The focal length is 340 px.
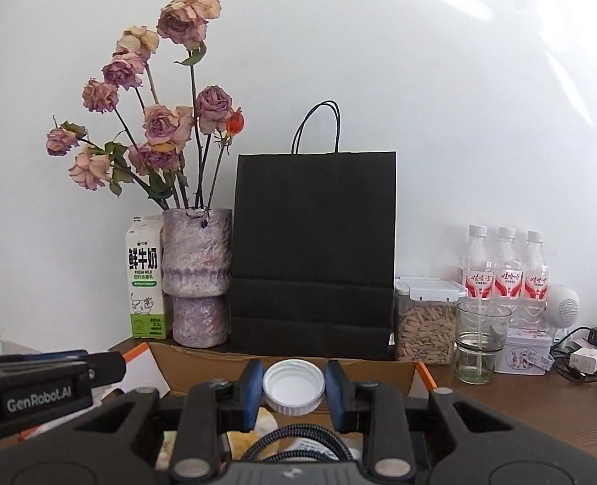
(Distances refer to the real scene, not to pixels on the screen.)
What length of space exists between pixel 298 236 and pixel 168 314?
0.31 meters

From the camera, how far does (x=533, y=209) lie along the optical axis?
54.9cm

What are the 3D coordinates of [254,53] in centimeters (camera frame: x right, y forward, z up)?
(-8.8, 63.2, 39.9)

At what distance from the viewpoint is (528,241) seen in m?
0.53

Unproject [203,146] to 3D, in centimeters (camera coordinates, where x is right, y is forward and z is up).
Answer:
(-15.3, 52.8, 15.9)

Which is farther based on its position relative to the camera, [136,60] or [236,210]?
[236,210]

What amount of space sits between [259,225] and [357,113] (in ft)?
0.94

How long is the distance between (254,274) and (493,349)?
0.39 m

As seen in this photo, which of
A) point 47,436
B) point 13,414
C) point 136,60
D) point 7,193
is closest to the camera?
point 47,436

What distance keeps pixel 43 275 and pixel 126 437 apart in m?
1.00

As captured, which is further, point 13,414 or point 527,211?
point 527,211

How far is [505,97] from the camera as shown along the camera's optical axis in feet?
1.79

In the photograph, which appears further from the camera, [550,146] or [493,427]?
[550,146]

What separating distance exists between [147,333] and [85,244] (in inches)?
12.92

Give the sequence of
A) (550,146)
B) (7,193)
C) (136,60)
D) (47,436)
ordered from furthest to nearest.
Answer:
(7,193)
(550,146)
(136,60)
(47,436)

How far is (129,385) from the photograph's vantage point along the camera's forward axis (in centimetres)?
32.2

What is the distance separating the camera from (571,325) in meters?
0.48

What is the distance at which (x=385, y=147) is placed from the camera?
60.0cm

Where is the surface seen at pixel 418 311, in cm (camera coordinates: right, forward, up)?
(18.5, 49.5, -10.2)

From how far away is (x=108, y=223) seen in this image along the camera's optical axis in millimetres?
719

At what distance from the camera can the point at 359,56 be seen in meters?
0.60

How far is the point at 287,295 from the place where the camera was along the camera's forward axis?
532 mm

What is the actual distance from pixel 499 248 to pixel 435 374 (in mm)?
256
